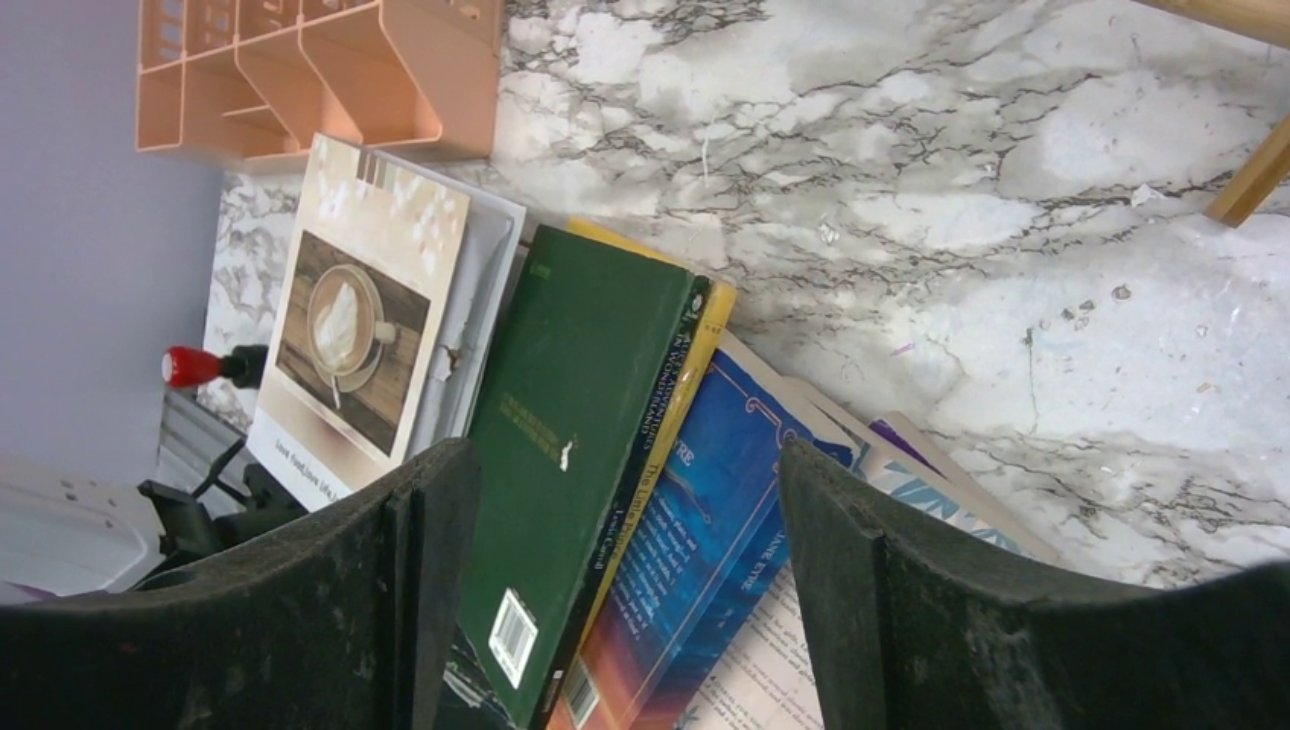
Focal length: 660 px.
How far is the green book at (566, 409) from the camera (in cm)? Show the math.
True span ≈ 21.4 cm
Endpoints: (479, 659), (623, 251)
Span in the image = √((623 − 479)² + (659 − 251)²) = 433 px
Distance = focal length × true span / span in the image = 660 × 21.4 / 433 = 32.6 cm
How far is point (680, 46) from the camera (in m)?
0.36
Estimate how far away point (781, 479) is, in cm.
14.5
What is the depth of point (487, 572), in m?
0.34
